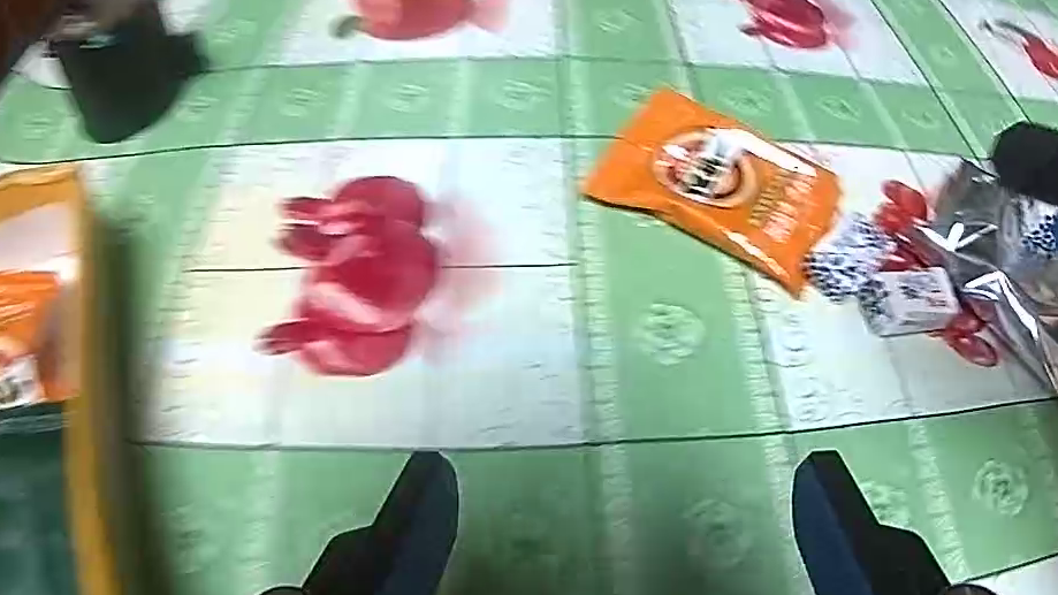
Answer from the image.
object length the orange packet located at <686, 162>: 3.5 inches.
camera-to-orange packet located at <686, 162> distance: 10.7 inches.
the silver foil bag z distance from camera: 9.4 inches.
